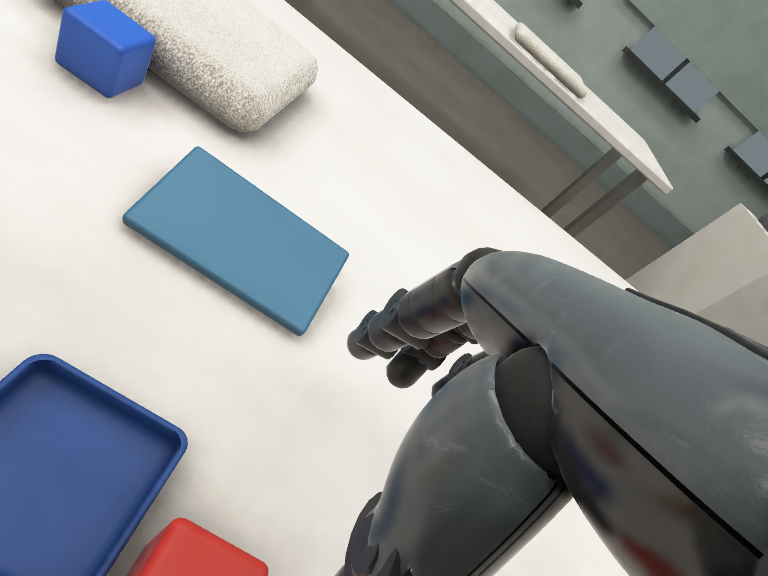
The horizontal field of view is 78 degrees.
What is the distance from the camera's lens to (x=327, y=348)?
37.4 cm

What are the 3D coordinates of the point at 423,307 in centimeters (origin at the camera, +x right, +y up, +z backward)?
(1.3, -0.6, -15.6)

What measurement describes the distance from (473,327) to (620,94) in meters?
5.503

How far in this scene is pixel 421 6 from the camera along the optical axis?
455.0 centimetres

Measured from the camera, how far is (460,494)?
0.084m

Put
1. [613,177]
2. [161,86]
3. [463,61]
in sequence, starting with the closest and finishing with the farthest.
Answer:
[161,86], [463,61], [613,177]

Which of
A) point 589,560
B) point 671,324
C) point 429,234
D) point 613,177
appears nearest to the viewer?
point 671,324

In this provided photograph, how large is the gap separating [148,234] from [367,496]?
0.765ft

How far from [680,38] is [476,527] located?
5460 millimetres

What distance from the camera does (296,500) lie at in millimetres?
288

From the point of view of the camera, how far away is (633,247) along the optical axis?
447.9 cm

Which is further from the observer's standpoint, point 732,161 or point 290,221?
point 732,161

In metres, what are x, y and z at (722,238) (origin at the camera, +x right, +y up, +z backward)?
(1.771, 0.259, -2.481)

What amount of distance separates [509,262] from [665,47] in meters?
5.423

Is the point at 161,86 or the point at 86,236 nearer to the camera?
the point at 86,236

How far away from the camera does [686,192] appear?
5145 mm

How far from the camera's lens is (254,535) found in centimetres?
26.3

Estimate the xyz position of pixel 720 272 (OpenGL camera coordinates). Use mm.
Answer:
(1675, 77, -2361)

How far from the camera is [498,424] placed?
0.082m

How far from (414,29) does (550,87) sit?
9.152 ft

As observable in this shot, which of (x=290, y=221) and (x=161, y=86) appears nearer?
(x=290, y=221)

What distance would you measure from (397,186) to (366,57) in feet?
10.134

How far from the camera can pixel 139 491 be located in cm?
24.0
